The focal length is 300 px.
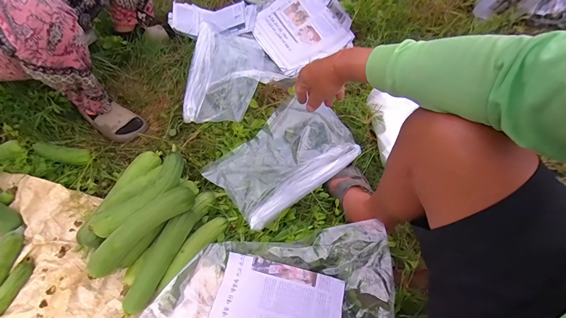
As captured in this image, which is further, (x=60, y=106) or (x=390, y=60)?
(x=60, y=106)

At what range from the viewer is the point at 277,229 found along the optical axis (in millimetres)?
737

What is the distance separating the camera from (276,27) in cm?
106.7

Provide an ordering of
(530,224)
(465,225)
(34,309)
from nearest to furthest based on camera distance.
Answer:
(530,224) < (465,225) < (34,309)

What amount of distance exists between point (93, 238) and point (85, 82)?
0.38 metres

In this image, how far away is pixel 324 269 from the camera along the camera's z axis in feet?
2.18

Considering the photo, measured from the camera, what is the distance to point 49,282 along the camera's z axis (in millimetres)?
701

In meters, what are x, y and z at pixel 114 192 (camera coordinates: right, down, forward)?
(-0.421, 0.085, 0.760)

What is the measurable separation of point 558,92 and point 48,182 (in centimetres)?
97.5

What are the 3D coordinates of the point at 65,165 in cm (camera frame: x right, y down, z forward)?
(-61.1, 1.8, 85.3)

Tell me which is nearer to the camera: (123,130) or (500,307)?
(500,307)

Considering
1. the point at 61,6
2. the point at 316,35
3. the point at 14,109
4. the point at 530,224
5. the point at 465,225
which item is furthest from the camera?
the point at 316,35

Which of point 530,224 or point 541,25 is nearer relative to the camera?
point 530,224

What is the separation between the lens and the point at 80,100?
84.6 centimetres

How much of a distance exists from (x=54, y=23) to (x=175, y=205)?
422 mm

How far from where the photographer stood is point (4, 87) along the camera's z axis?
2.665 ft

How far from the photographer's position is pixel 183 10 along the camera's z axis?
1.13m

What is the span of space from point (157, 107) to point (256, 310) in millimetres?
685

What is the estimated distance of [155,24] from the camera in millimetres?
1155

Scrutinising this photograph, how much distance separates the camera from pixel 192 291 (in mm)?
680

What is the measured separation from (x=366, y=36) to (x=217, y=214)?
2.581 feet

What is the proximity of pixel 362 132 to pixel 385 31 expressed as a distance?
0.37m

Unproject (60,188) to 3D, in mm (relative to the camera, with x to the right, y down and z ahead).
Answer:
(-556, 73, 758)
